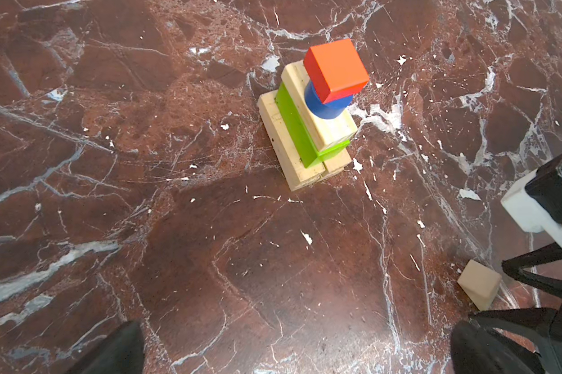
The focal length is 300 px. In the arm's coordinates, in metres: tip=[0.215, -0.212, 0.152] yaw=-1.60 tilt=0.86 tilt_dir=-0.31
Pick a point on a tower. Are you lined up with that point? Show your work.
Tower: pixel (313, 114)
Where the gripper would land if lowered vertically: (235, 311)
Offset right in the picture ≈ 0.035 m
Offset up in the picture ≈ 0.119 m
Picture right, in the arm's axes = (cos(yaw), sin(yaw)) = (cos(-1.60), sin(-1.60)) = (-0.029, -1.000)
Picture up, in the arm's axes = (-sin(yaw), cos(yaw)) = (1.000, -0.029)
Move = offset right · picture right + offset up · picture up = 0.035 · (-0.029, -1.000) + 0.119 · (1.000, -0.029) = (0.118, -0.038) m
Target = tip + move = (0.215, -0.212) + (0.118, -0.038) = (0.333, -0.250) m
Distance to move = √(0.118² + (-0.038)²) = 0.124 m
Lined up (within 0.02 m)? 0.124 ≥ 0.02, so no
